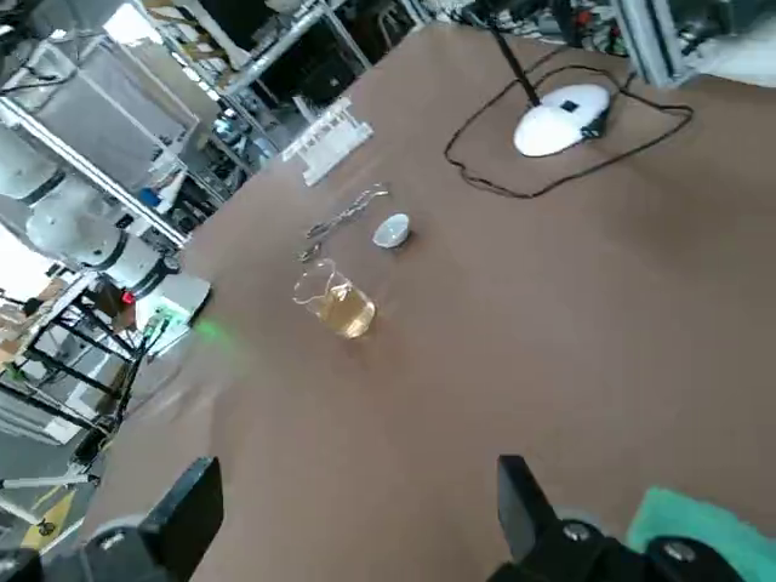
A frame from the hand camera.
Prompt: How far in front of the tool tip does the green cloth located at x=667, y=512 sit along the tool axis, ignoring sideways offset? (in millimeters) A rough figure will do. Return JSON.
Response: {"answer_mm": 138}

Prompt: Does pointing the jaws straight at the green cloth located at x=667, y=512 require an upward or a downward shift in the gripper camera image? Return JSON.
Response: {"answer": "down"}

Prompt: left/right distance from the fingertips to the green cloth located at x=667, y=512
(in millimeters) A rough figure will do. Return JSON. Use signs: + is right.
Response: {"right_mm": 189}

